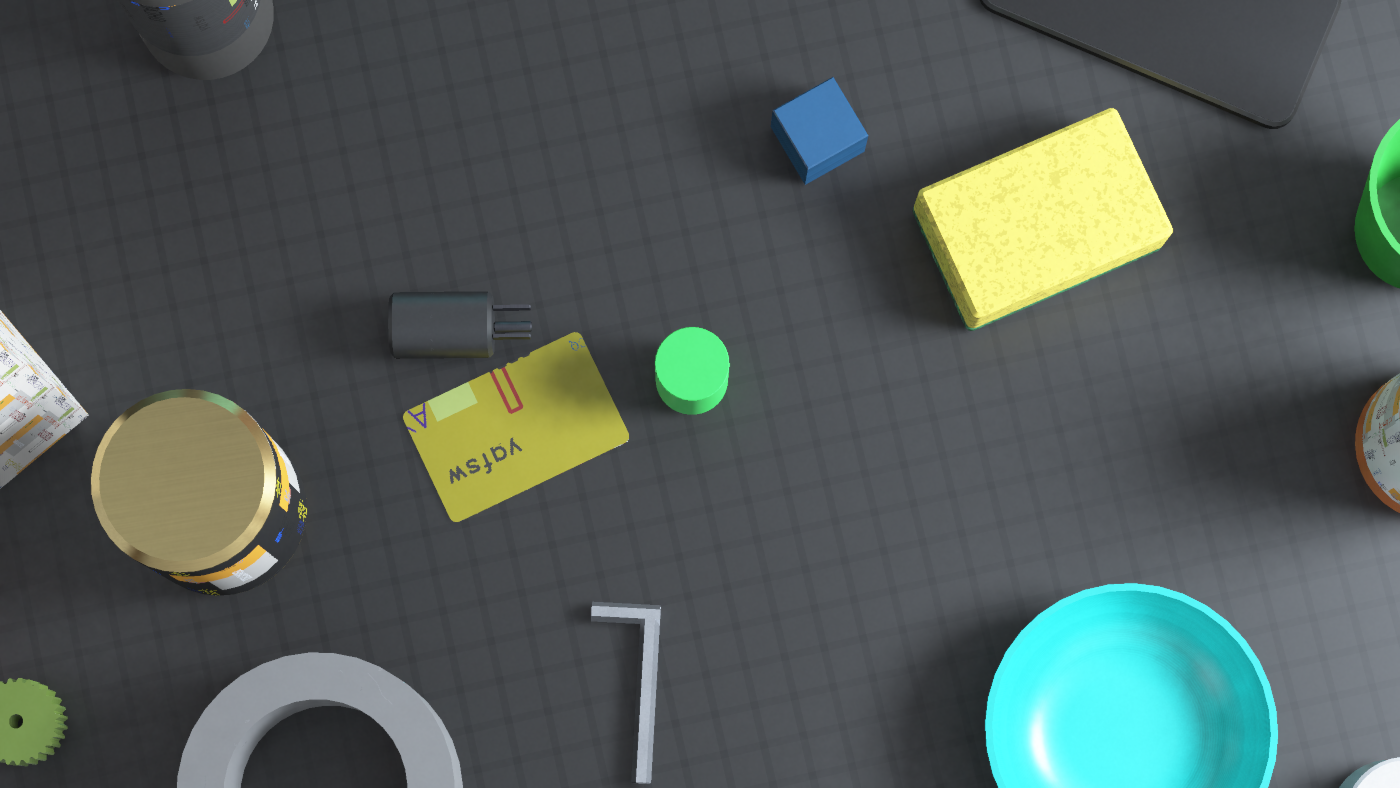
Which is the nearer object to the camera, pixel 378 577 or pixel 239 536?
pixel 239 536

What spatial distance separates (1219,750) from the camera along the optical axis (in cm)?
130.1

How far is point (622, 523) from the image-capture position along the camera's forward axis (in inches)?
52.13

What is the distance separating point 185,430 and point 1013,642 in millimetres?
355

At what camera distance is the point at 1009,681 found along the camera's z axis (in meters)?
1.294

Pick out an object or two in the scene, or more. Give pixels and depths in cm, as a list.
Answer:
- card [516,427]: 132.9 cm
- gear [35,724]: 129.1 cm

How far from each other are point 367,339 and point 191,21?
0.163 m

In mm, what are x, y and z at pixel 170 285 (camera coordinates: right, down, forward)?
(-233, -48, 1339)

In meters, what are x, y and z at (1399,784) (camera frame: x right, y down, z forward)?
(0.293, 0.164, 1.277)

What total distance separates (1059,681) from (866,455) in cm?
12.8

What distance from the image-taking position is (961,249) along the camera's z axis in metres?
1.308

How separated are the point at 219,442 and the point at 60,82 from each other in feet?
0.747

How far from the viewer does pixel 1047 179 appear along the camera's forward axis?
1.313m

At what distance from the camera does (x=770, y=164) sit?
1349mm

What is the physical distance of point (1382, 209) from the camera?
52.90 inches

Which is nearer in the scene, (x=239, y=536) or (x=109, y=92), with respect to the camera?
(x=239, y=536)

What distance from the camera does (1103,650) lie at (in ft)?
4.302
